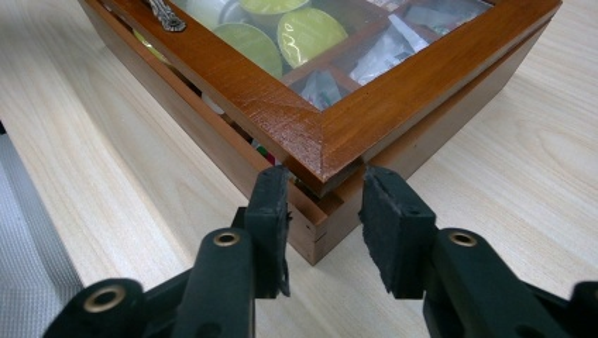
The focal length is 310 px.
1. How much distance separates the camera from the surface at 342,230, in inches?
5.3
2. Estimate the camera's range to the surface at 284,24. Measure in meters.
0.186
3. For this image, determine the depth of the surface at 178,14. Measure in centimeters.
16.3
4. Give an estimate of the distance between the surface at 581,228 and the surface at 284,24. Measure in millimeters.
200
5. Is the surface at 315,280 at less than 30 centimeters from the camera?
Yes.
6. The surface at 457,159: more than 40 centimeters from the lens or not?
No.
